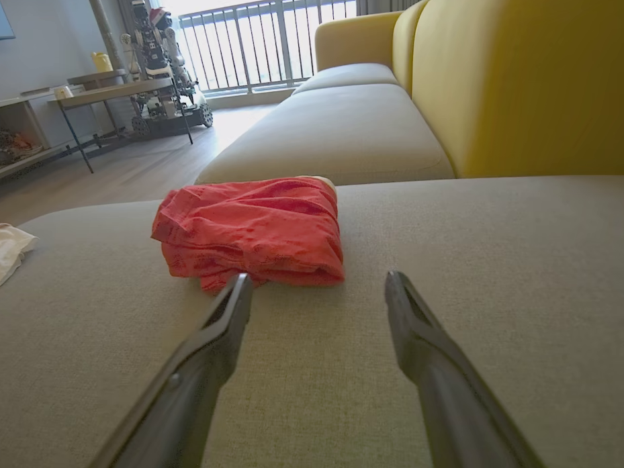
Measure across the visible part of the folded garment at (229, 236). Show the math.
Actual size ≈ 14.7 cm
Edges: (160, 241), (338, 229)
Size in pixels = √((338 - 160)² + (241 - 229)²) = 178 px
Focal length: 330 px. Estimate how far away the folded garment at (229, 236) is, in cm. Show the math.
Depth = focal length · actual size / size in pixels = 330 · 14.7 / 178 = 27.3 cm
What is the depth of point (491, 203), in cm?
37.2
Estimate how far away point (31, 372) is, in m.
0.249
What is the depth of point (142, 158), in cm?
237.0
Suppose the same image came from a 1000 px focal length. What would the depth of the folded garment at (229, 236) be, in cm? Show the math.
Depth = focal length · actual size / size in pixels = 1000 · 14.7 / 178 = 82.6 cm
